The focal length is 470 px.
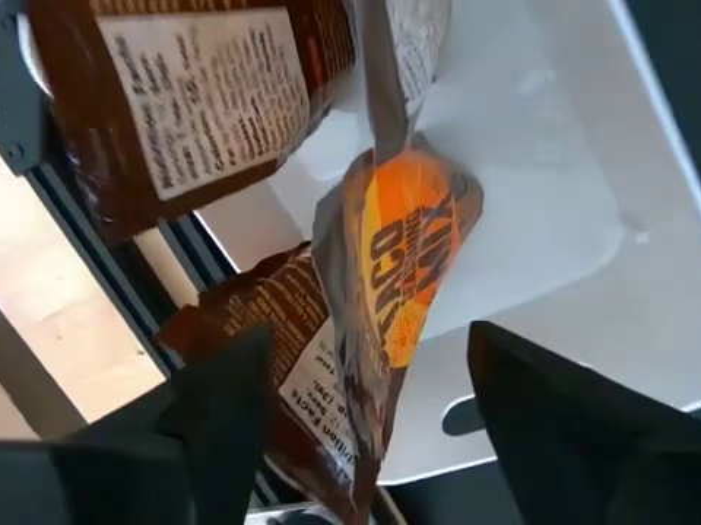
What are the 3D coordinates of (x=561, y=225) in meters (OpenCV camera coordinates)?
(0.086, -0.015, 0.199)

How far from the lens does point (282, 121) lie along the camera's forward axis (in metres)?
0.14

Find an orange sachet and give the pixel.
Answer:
[403,263]

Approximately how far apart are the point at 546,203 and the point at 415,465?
0.12 m

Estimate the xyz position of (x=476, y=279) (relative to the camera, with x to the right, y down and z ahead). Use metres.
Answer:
(0.057, 0.008, 0.217)

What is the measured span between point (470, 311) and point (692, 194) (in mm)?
121

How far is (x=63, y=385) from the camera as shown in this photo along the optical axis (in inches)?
12.53

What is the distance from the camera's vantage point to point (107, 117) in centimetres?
9.7

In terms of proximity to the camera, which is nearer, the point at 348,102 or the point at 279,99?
the point at 279,99

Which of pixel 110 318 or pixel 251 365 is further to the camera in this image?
pixel 110 318

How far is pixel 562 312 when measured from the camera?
198 millimetres

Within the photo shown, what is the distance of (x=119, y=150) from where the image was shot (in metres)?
0.10

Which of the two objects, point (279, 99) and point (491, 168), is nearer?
point (279, 99)

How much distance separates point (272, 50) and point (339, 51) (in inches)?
1.40

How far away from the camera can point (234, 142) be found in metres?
0.13

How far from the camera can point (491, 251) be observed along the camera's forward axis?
0.688ft

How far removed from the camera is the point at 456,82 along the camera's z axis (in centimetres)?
18.4

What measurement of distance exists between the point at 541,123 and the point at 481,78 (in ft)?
0.09
